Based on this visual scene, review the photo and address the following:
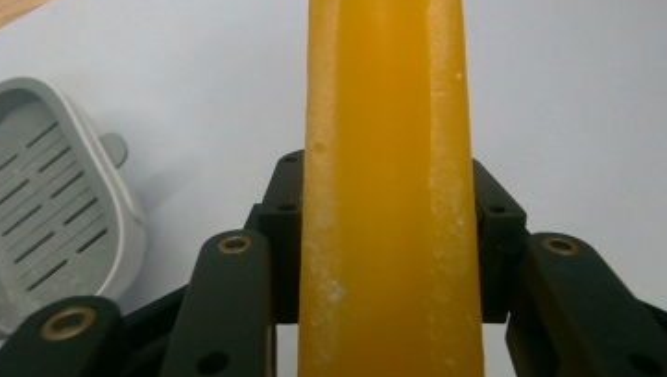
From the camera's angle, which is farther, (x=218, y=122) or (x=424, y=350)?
(x=218, y=122)

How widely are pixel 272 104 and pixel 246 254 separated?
19.7 cm

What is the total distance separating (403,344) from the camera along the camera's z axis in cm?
6.9

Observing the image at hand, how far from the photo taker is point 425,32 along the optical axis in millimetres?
81

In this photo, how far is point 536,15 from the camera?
0.278 m

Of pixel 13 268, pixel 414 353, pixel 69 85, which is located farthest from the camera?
pixel 69 85

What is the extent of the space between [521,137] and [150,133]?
234mm

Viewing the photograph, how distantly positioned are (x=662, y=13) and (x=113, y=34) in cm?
38.6

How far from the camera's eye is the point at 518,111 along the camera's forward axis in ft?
0.839

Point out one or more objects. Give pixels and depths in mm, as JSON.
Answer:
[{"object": "orange sponge", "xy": [387, 193], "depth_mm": 75}]

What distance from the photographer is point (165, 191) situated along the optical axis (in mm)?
242

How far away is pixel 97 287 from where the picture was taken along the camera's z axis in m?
0.180

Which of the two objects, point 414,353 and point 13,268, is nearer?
point 414,353

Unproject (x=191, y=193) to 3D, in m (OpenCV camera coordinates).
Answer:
(-0.084, 0.003, 0.242)

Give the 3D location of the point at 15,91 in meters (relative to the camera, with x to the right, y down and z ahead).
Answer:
(-0.160, -0.049, 0.208)

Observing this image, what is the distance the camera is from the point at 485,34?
27.4cm

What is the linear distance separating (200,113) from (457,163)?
215 millimetres

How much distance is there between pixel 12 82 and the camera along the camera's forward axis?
20.8 centimetres
